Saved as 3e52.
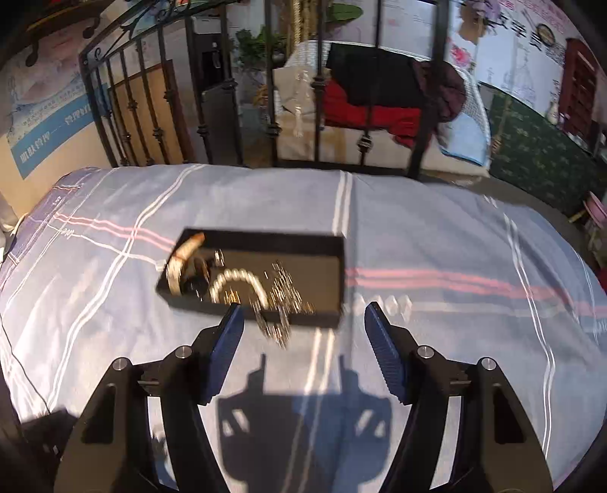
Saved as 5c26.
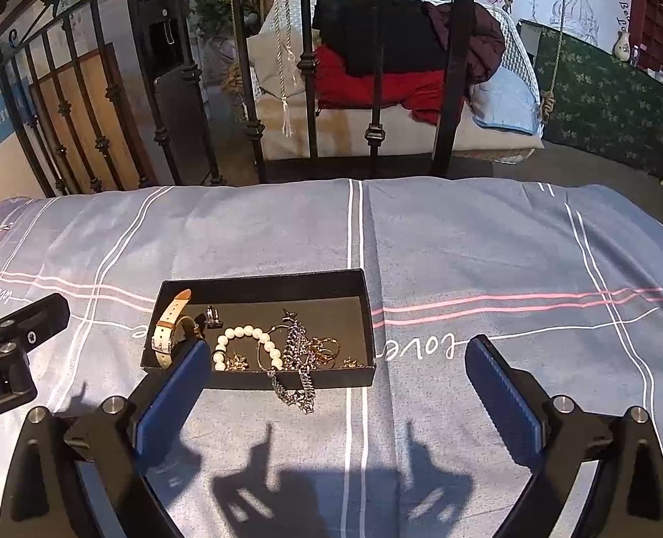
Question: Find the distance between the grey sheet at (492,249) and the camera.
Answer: Approx. 0.328 m

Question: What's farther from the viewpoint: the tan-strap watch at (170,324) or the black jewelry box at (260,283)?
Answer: The black jewelry box

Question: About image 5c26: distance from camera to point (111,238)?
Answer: Approx. 0.370 m

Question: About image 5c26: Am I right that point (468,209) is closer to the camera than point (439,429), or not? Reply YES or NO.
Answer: NO

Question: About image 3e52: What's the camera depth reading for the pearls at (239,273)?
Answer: Approx. 0.268 m

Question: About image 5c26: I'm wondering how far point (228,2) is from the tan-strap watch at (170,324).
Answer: Approx. 2.000 m

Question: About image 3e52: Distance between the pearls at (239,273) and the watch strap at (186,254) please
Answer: Approx. 0.070 m

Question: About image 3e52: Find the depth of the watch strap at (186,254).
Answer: Approx. 0.221 m

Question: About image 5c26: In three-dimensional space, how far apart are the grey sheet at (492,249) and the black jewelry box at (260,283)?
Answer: Approx. 0.254 m

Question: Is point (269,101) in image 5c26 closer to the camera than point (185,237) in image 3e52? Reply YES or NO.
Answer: NO

